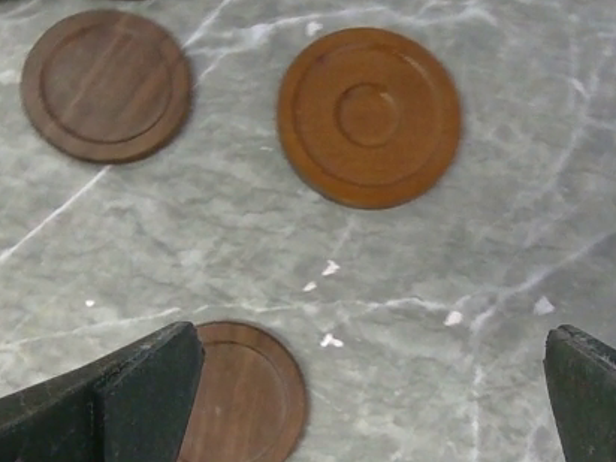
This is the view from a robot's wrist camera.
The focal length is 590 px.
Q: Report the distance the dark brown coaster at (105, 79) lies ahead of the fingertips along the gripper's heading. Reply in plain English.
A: Approx. 204 mm.
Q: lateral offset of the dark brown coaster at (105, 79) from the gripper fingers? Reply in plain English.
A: It comes to 159 mm left.
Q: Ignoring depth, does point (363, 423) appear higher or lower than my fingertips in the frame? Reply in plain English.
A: In the frame, point (363, 423) appears lower than the fingertips.
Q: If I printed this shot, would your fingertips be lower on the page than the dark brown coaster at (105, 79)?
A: Yes.
